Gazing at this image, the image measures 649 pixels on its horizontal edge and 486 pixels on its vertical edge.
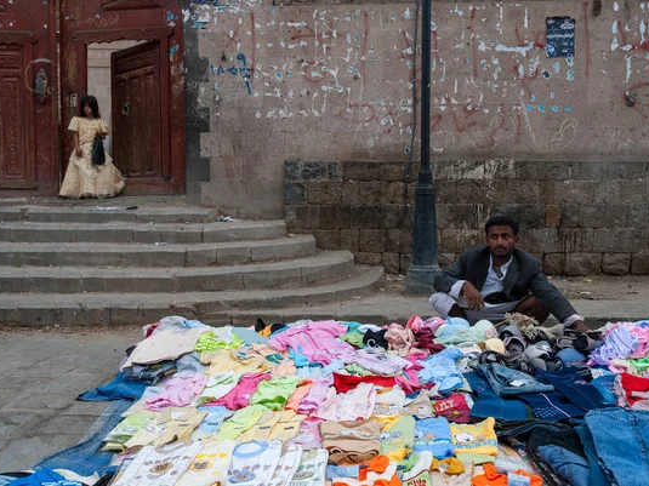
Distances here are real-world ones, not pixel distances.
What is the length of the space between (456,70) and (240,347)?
606 centimetres

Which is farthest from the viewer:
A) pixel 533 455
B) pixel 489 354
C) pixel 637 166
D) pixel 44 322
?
pixel 637 166

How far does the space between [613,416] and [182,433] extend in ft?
7.34

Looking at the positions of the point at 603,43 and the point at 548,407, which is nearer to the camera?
the point at 548,407

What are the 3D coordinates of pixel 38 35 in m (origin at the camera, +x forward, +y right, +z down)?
(10.78, -4.16, -3.01)

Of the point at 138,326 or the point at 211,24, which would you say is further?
the point at 211,24

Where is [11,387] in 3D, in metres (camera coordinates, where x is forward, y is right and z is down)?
(5.42, -2.29, 1.05)

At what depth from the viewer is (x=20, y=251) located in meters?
8.69

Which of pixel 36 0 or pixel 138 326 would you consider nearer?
pixel 138 326

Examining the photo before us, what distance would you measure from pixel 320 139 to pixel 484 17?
2.75 meters

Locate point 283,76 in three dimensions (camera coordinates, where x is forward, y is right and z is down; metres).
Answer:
(10.09, -0.56, -2.26)

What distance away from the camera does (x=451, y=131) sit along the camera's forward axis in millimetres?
10129

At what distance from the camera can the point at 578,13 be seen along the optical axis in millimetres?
9960

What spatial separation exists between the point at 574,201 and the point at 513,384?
6175mm

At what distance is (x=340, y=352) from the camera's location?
5347mm

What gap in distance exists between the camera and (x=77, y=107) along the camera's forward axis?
1095 centimetres

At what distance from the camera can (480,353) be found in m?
5.04

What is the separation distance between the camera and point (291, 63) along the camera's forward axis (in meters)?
10.1

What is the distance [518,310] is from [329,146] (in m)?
4.72

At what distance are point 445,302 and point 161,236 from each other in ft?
13.8

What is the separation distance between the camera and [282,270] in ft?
28.1

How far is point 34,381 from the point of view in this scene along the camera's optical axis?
5599mm

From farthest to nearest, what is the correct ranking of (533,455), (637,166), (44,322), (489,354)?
(637,166) → (44,322) → (489,354) → (533,455)
